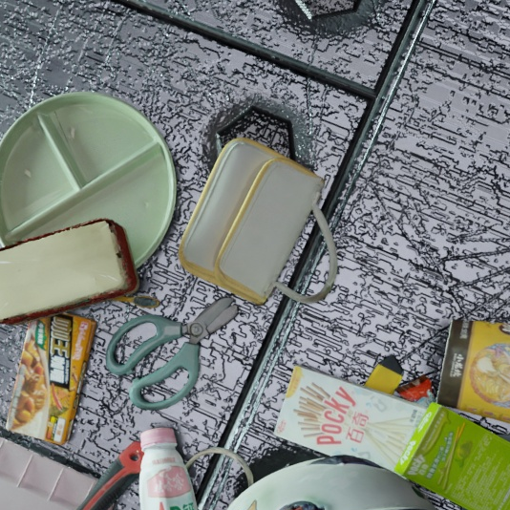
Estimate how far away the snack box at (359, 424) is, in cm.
96.9
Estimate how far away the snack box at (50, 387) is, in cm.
104.7
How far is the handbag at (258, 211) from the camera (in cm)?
98.1
